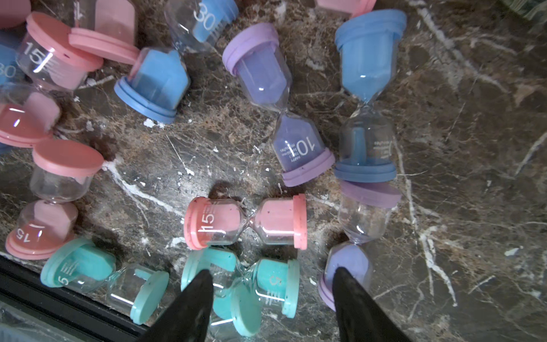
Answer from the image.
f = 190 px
[request] Depth estimate for point (254, 311), please. In centimeters, please.
[reply] roughly 17.9cm
[request] depth from camera for the teal hourglass at (275, 284)
In centimeters, please.
[reply] roughly 16.5cm
[request] Work out how far point (192, 211) is from the camera's viewpoint. In centimeters, please.
[reply] roughly 15.6cm
[request] Estimate depth: point (184, 165). In centimeters, please.
[reply] roughly 18.7cm
[request] The teal hourglass at (275, 284) and point (184, 165): distance in centimeters?
[reply] roughly 13.2cm
